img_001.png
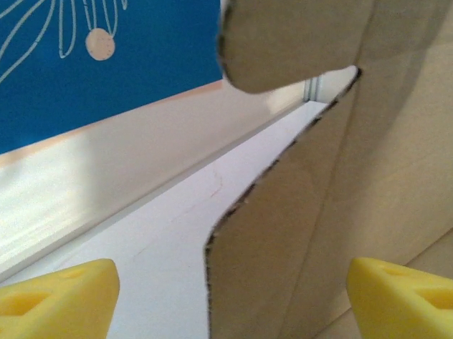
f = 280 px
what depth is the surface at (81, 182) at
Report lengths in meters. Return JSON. {"estimate_m": 0.365}
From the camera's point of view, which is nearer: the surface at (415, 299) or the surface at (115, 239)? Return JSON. {"estimate": "surface at (415, 299)"}
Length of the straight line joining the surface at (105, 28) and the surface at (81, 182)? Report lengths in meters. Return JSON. {"estimate_m": 0.193}
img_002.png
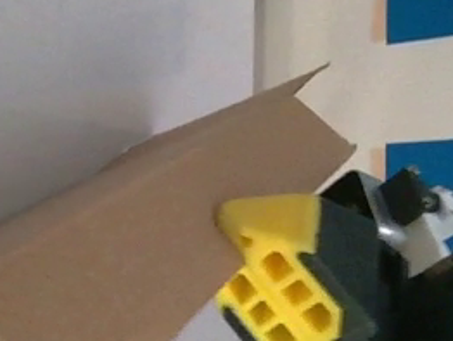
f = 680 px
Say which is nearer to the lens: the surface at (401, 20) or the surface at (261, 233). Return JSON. {"estimate": "surface at (261, 233)"}
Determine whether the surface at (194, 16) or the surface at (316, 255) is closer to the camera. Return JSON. {"estimate": "surface at (316, 255)"}
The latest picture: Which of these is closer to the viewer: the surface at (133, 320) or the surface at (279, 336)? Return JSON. {"estimate": "surface at (133, 320)"}
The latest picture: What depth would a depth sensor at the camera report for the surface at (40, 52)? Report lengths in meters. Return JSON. {"estimate_m": 0.434}
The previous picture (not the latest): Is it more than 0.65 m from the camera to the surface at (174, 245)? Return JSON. {"estimate": false}
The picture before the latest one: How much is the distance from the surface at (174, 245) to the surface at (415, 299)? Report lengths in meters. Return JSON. {"estimate_m": 0.307}
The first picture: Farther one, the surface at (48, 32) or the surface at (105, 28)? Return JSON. {"estimate": "surface at (105, 28)"}
